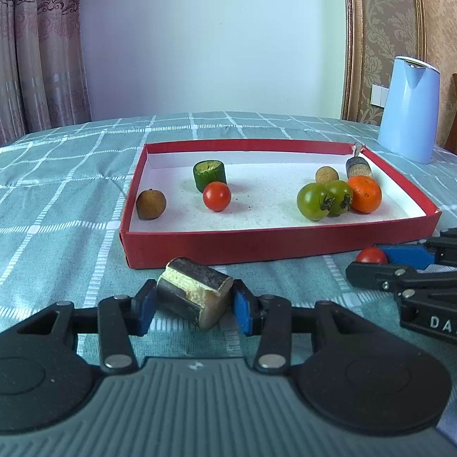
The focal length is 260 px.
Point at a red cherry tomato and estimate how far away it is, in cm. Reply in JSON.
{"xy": [217, 192], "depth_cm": 23.5}
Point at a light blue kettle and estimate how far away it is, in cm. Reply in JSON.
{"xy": [409, 122], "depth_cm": 39.3}
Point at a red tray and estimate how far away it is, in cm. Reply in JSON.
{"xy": [264, 176], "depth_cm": 30.5}
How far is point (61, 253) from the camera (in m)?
0.200
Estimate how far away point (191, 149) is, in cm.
32.5
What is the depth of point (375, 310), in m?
0.144
